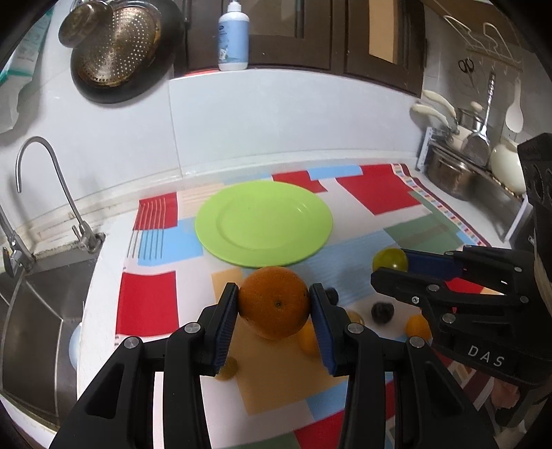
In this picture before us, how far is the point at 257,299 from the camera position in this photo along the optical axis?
103mm

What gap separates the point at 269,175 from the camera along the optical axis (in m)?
0.44

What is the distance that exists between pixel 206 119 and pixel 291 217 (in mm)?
246

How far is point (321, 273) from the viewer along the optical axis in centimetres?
27.1

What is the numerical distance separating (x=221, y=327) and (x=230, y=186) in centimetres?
35.1

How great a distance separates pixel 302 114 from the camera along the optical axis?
0.40m

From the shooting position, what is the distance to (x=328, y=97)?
1.259 ft

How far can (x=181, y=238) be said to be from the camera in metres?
0.32

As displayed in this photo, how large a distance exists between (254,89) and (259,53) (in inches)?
4.59

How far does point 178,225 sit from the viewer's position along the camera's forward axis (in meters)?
0.34

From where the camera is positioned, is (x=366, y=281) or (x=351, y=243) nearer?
(x=366, y=281)

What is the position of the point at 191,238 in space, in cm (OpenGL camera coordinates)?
(-13.0, -0.6, -31.9)

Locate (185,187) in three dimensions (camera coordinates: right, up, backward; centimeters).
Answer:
(-18.2, 9.8, -40.2)

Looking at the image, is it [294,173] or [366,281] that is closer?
[366,281]

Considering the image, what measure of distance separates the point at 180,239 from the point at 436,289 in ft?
1.08

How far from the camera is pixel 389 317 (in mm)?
200

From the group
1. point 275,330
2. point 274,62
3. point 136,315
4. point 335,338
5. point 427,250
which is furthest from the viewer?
point 274,62

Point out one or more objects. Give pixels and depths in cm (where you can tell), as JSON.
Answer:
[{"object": "empty green plate", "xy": [264, 223], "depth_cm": 34.3}, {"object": "colander", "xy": [116, 51]}, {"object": "bottle", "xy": [234, 35]}]
